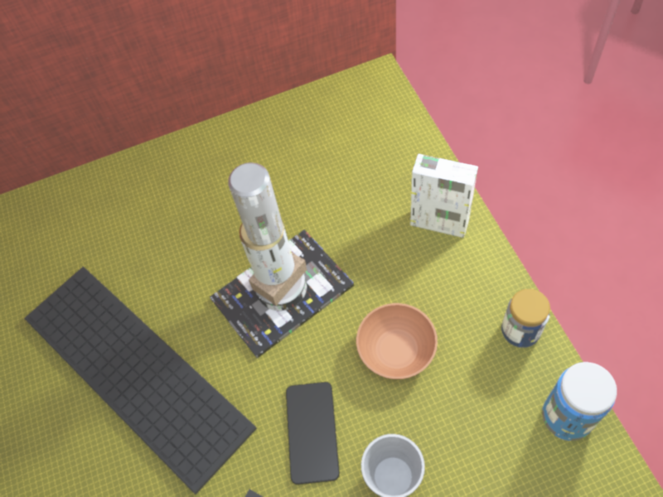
What is the distance between the camera and the keyboard @ (x=142, y=378)? Measure in inches. A rough figure will do. -> 44
how far between the jar @ (x=525, y=318) and the point at (x=476, y=424)
Measure in inches. A rough figure will do. -> 7
If I'm looking through this camera, how far away is the jar @ (x=525, y=318)? Measure in inches. A rough figure will do. -> 41
